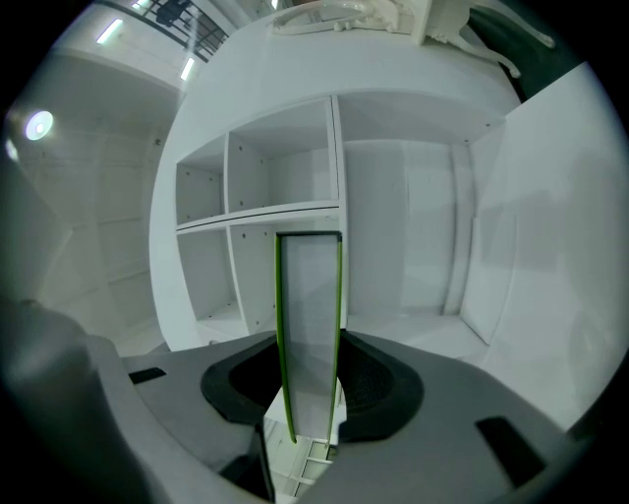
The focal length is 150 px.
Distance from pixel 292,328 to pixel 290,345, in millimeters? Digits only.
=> 13
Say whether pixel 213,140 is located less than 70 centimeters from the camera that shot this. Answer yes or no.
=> Yes.
